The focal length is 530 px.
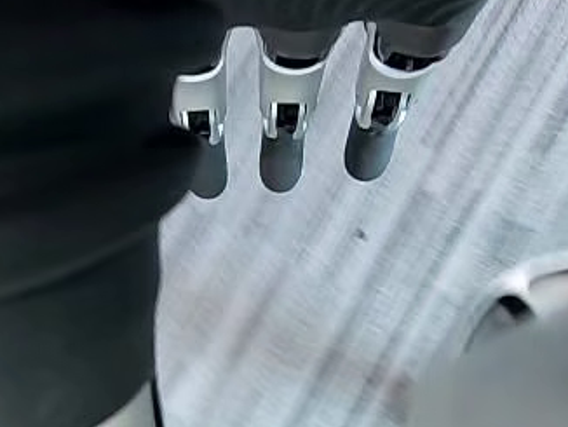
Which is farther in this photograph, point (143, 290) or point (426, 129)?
point (426, 129)

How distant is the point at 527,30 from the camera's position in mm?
592

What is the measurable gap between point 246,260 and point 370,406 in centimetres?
22.1

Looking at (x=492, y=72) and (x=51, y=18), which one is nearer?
(x=51, y=18)

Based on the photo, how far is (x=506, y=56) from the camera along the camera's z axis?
0.59 metres

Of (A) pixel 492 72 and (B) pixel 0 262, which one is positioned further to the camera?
(A) pixel 492 72

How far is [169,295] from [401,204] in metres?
0.32

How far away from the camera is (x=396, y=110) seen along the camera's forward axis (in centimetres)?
15.6

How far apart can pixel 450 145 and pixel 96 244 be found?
0.57m

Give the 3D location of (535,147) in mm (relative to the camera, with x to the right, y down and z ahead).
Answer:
(253, -66, 561)

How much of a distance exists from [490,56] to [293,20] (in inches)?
22.52

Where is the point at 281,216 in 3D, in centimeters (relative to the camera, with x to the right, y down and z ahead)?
(-0.4, 0.5, 65.1)

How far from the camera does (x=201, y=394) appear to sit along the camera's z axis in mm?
653

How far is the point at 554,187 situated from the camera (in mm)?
547

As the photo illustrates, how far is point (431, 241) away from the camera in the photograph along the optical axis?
1.882ft

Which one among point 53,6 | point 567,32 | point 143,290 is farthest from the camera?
point 567,32

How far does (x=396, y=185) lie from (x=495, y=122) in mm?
118

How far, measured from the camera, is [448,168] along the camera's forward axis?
58.2cm

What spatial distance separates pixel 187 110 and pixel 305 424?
54.1 centimetres

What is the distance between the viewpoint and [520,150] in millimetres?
564

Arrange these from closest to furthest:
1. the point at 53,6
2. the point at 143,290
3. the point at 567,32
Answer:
the point at 53,6, the point at 143,290, the point at 567,32

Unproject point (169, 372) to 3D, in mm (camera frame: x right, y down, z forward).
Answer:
(-148, 207, 671)

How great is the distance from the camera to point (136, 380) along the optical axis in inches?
2.78
